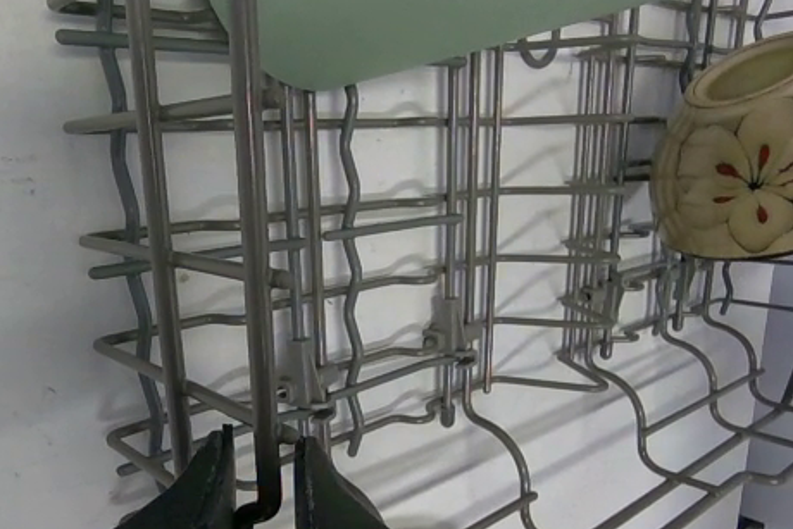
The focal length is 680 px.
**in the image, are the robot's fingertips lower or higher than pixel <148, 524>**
higher

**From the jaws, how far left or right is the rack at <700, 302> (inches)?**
10.6 inches right

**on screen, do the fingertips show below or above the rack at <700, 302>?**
below

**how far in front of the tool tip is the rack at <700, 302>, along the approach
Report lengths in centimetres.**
23.8 centimetres

